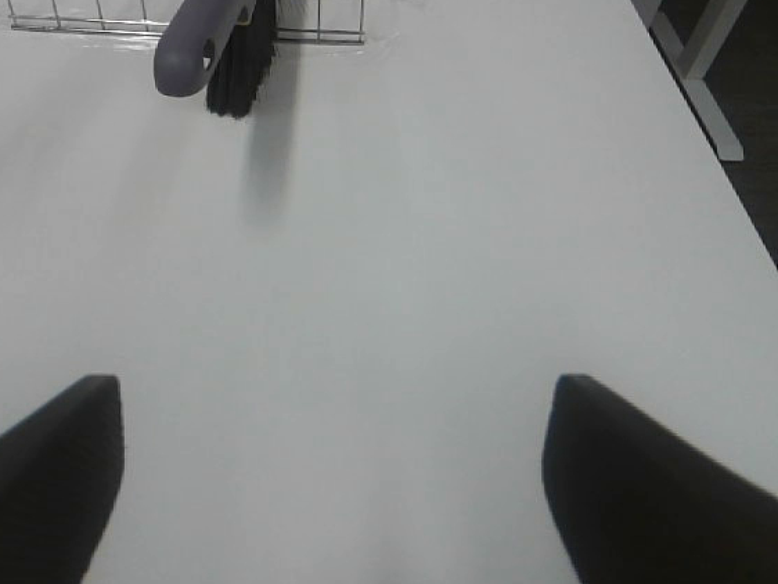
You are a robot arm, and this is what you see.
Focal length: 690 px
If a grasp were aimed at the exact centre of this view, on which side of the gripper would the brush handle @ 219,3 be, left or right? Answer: left
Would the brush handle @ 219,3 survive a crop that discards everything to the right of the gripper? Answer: yes
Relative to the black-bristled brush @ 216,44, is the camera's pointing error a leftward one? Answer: no
